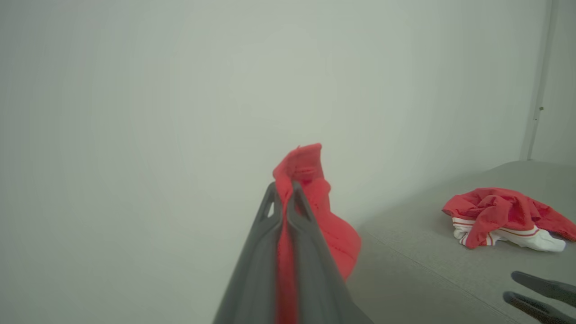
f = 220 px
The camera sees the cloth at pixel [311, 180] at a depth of 11.5 cm.
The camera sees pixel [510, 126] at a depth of 114.6 cm.
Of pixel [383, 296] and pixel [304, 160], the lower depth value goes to pixel [304, 160].
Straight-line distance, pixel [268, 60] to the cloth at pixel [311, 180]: 47.5 cm.
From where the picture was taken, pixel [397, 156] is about 80.0 cm away.
